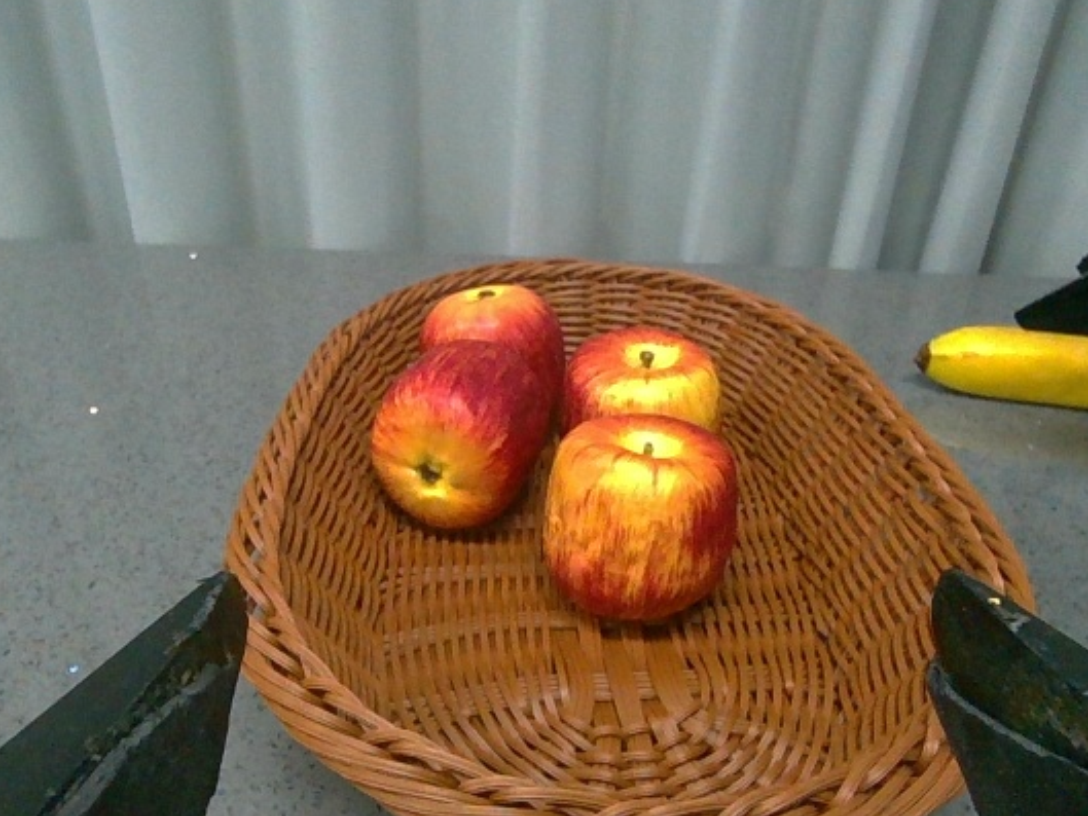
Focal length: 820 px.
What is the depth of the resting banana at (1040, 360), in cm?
45.7
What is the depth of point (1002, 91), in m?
0.589
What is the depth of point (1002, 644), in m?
0.084
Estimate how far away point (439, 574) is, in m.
0.309
